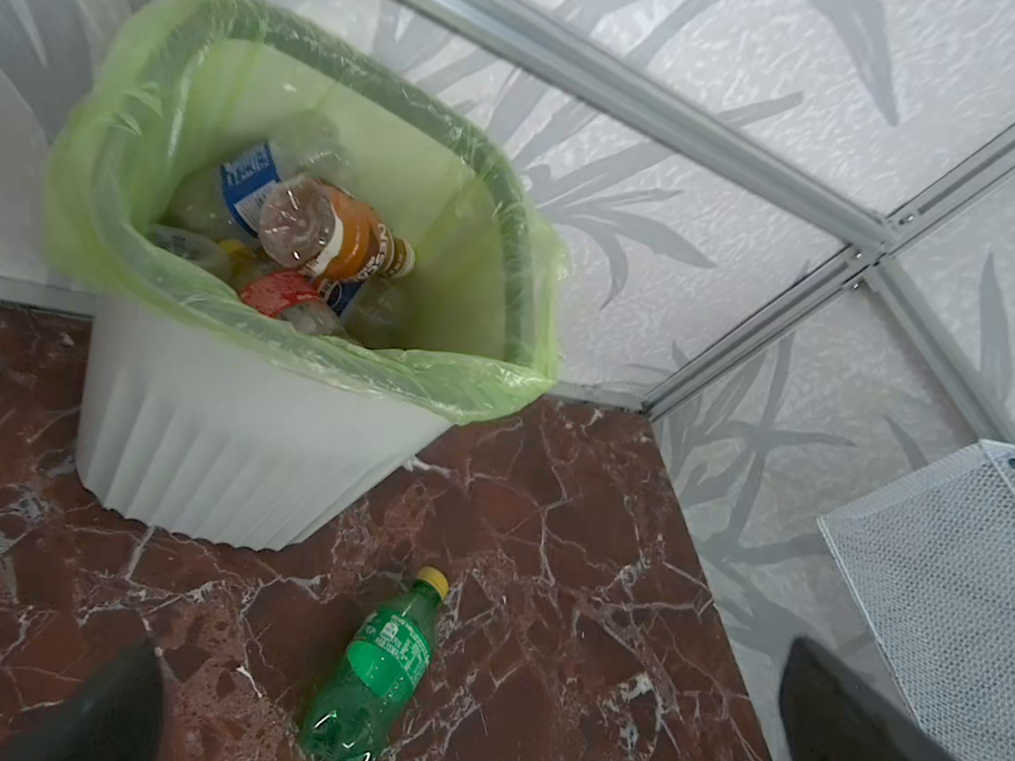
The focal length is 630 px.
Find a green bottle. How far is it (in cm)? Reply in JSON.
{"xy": [359, 703], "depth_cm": 45.4}
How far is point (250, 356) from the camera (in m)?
0.297
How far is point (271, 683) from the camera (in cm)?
48.0
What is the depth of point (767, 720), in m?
0.746
